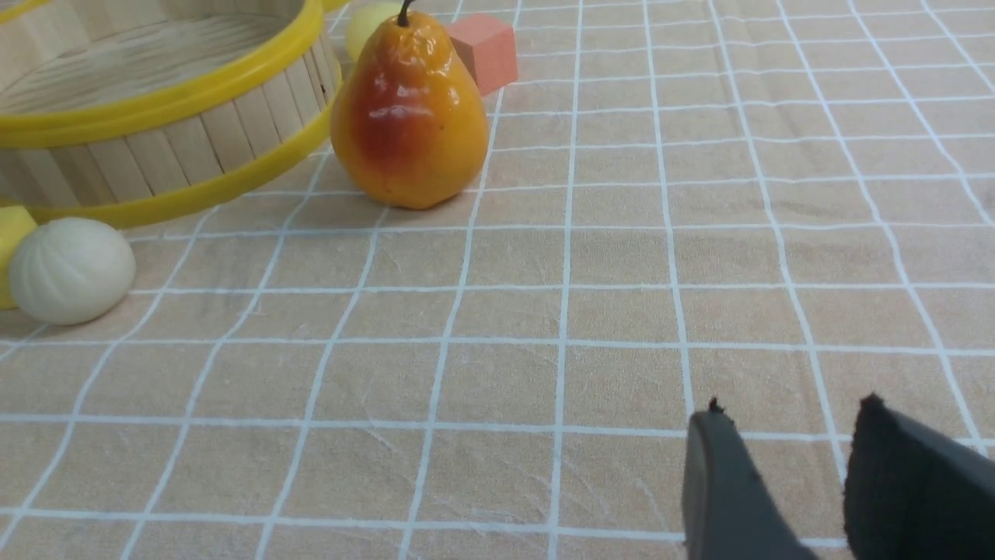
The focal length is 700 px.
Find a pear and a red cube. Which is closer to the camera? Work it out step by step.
Pear: pixel (409, 113), depth ~ 32.5 cm
Red cube: pixel (482, 36), depth ~ 44.1 cm
Compare the depths: 32.5 < 44.1
Answer: pear
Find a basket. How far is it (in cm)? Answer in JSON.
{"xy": [167, 94], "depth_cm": 34.8}
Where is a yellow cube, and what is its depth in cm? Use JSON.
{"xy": [19, 224], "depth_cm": 33.2}
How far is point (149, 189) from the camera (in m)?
0.365
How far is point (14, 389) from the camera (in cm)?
30.5
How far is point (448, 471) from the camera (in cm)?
25.0
